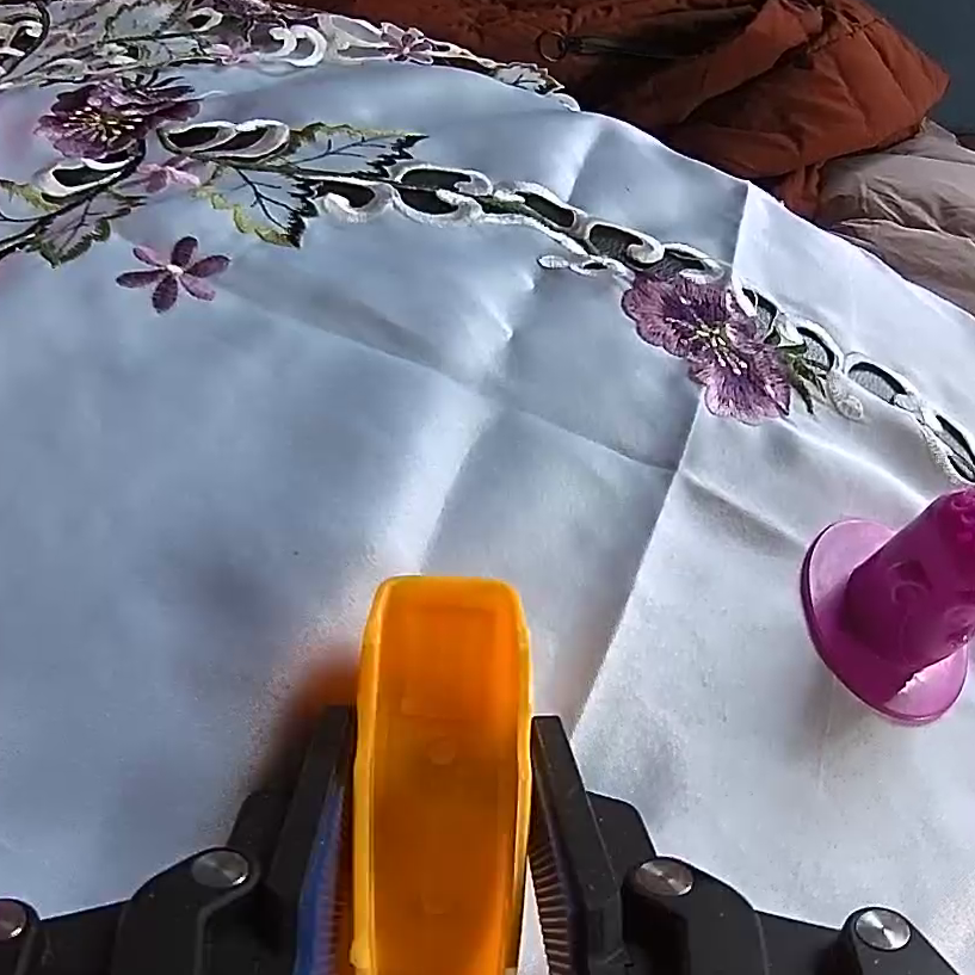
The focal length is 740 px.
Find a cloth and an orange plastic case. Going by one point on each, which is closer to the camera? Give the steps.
Cloth: pixel (247, 313), depth: about 16.9 cm
Orange plastic case: pixel (439, 798), depth: about 9.7 cm
Depths: 9.7 < 16.9
Answer: orange plastic case
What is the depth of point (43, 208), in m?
0.191
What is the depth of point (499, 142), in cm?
24.6
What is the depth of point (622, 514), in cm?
15.8
